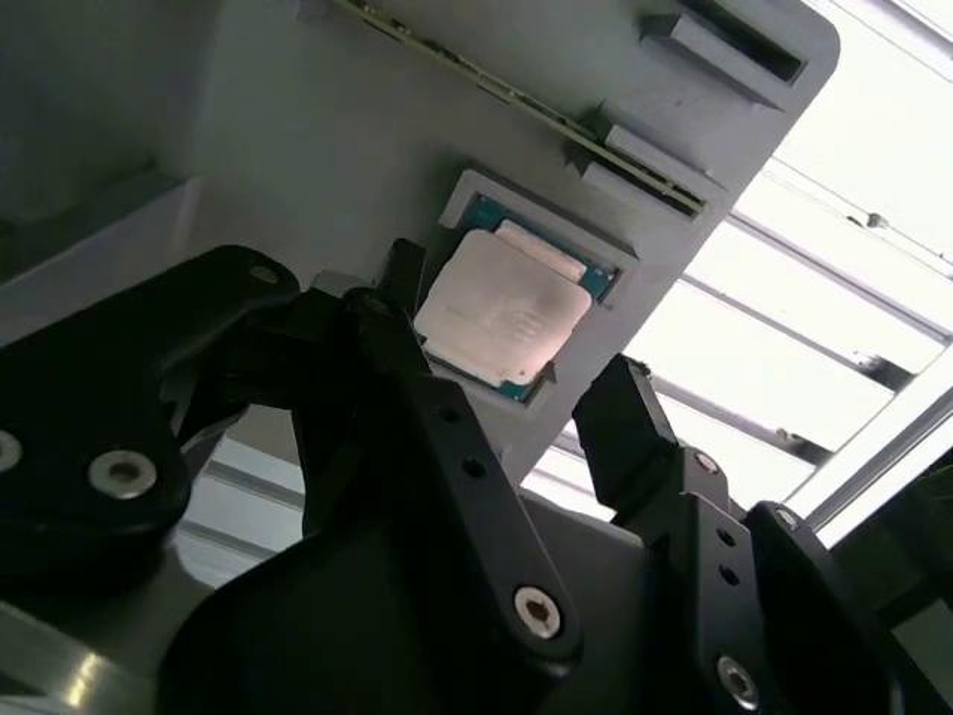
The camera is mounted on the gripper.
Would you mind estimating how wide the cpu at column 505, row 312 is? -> Just about 4.3 centimetres.
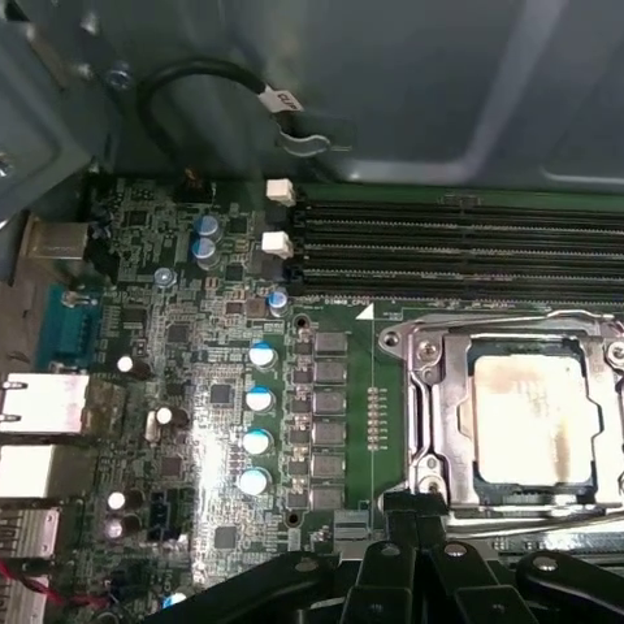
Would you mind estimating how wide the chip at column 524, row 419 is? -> Just about 4.5 centimetres.
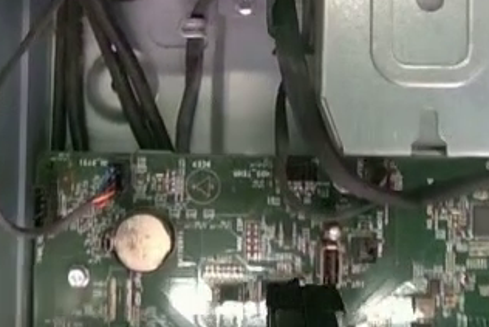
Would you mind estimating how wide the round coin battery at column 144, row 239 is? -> Just about 2.1 centimetres.
